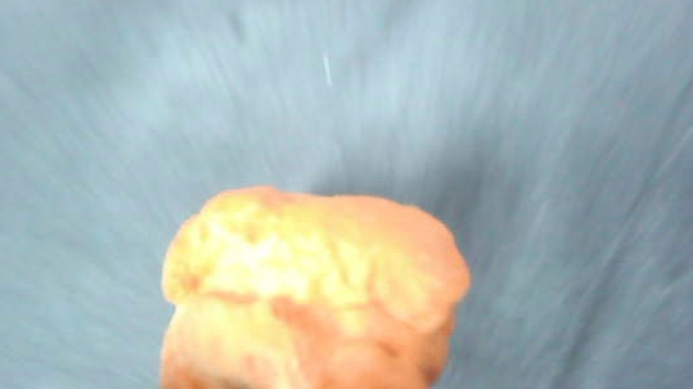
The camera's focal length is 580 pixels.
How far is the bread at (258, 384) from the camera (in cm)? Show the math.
True span ≈ 4.1 cm
Endpoints: (160, 383), (429, 388)
Span in the image = √((429 - 160)² + (388 - 383)²) = 269 px
Depth = focal length × true span / span in the image = 580 × 4.1 / 269 = 8.8 cm
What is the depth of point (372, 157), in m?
0.17
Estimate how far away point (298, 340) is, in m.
0.08
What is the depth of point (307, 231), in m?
0.09
